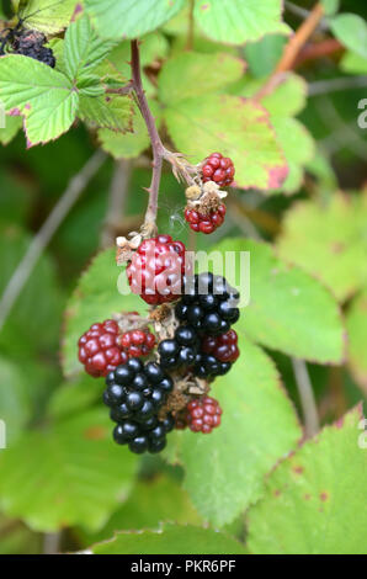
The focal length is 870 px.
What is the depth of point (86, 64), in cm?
20.9
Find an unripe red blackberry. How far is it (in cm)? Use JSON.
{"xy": [158, 270], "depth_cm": 19.5}
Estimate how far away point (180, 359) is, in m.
0.207
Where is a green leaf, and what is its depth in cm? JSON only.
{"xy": [237, 436], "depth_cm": 25.7}
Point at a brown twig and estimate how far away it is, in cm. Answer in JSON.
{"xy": [152, 134], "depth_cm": 20.4}
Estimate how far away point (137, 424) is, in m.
0.215
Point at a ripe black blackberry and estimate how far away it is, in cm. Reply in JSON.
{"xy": [138, 404], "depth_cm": 20.5}
